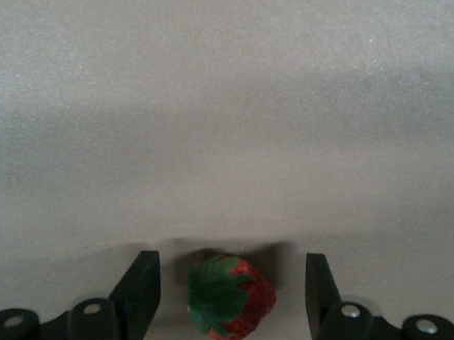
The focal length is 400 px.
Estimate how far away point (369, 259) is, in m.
0.17
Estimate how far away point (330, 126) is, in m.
0.17
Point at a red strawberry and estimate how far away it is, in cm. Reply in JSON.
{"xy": [231, 295], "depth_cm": 14.5}
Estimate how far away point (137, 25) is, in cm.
15.4
